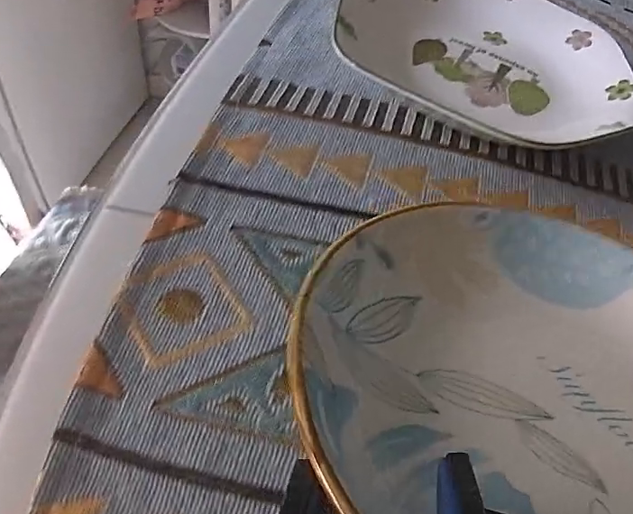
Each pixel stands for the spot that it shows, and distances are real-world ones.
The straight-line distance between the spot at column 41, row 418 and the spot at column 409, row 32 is 30.3 cm.
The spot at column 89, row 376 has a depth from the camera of 19.7 cm.
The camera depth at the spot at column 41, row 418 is 18.5 cm.
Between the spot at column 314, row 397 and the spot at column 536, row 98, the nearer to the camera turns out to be the spot at column 314, row 397.
